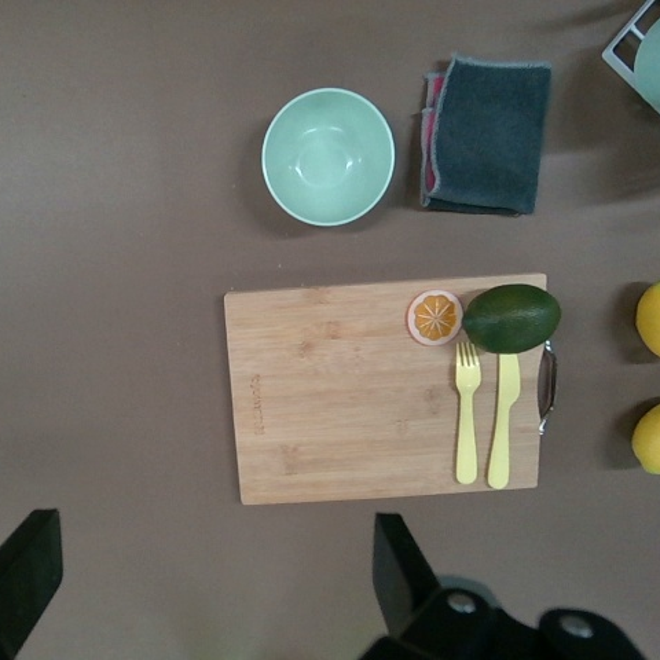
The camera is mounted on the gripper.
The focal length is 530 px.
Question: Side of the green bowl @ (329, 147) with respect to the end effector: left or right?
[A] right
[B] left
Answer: A

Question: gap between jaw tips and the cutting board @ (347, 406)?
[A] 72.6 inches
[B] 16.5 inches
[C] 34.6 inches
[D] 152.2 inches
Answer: B

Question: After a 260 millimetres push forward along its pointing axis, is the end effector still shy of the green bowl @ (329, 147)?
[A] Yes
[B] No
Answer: A

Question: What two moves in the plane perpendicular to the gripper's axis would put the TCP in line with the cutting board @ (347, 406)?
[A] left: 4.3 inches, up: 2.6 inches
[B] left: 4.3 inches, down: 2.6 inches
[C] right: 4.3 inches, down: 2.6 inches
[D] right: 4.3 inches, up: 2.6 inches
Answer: C

